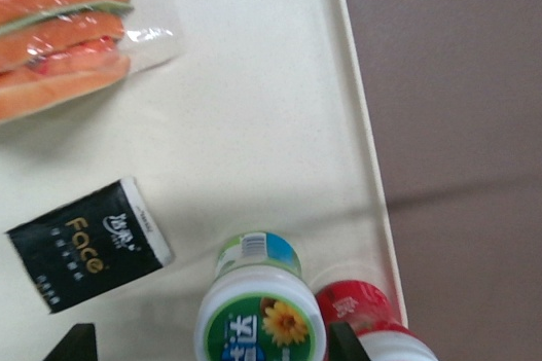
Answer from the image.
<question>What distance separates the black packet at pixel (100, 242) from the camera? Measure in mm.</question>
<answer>About 216mm</answer>
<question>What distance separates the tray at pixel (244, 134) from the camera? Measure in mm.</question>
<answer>About 232mm</answer>
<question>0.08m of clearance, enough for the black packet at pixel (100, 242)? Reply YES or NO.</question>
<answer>YES</answer>
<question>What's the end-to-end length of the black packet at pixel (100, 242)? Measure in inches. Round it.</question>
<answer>About 3in</answer>
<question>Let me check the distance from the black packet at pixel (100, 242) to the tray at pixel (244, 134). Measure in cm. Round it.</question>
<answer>About 10cm</answer>
